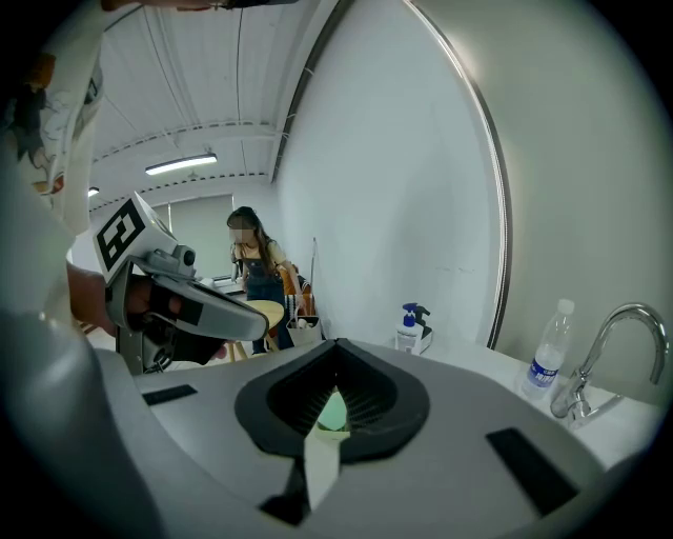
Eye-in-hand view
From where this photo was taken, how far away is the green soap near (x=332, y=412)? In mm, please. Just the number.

257

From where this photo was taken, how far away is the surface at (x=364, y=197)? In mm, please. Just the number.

677

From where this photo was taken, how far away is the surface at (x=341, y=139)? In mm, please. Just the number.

756

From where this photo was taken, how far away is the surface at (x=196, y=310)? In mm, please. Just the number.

88

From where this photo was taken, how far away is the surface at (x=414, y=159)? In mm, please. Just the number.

413

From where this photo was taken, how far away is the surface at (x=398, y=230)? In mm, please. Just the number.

534

